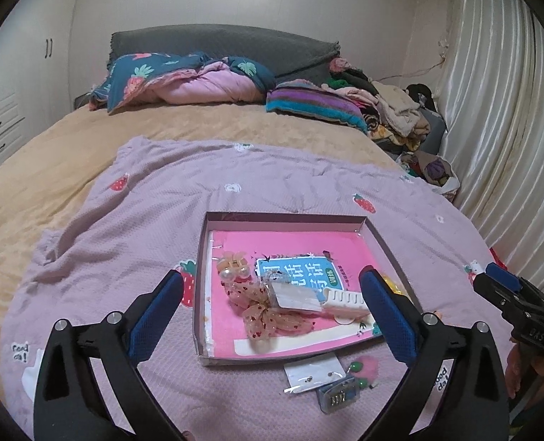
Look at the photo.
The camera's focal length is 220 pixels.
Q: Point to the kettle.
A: I'd need a view that shows the kettle, and this one doesn't.
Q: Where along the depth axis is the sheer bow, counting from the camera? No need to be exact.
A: 23 centimetres
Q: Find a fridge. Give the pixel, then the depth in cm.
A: I don't see any fridge in this image.
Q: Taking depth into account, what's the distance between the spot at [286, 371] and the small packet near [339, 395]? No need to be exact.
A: 7 centimetres
